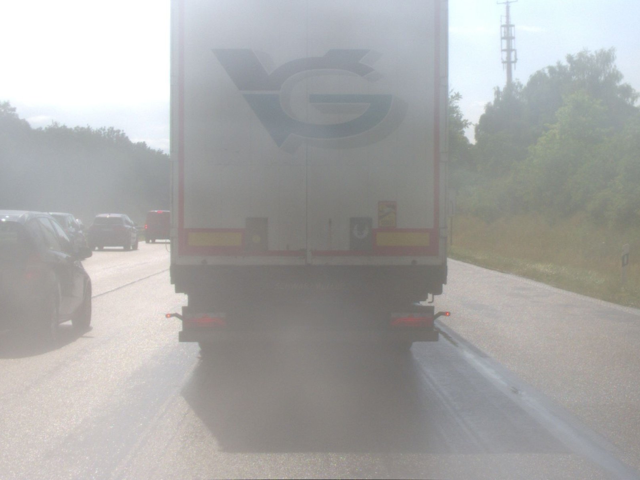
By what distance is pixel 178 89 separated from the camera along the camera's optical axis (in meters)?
12.7

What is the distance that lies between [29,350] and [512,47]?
637cm

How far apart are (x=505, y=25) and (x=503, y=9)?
5.4 inches

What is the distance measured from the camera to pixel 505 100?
12.2 meters

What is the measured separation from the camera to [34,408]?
10.6 meters

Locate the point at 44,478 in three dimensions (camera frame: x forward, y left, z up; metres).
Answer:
(7.93, 1.60, -1.37)

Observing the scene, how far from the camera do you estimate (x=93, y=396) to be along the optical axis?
37.6 feet

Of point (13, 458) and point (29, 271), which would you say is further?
point (29, 271)

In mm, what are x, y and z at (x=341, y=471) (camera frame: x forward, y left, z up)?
(8120, -127, -1364)

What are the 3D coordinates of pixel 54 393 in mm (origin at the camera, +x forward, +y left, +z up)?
(11684, 2267, -1299)

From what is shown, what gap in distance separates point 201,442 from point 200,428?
678mm

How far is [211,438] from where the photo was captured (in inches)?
364

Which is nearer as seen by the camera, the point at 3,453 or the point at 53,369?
the point at 3,453

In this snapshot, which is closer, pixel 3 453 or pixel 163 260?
pixel 3 453

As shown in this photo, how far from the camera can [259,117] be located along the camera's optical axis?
1240 cm

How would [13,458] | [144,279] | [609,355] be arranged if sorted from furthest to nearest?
[609,355]
[144,279]
[13,458]

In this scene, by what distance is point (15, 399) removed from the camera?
11201 mm

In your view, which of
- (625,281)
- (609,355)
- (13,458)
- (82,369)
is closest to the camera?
(13,458)

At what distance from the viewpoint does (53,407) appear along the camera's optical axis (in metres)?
10.7

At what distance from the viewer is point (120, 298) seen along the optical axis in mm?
12098

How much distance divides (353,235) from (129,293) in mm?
2100

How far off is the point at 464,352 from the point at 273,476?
4606mm

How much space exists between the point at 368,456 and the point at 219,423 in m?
1.68
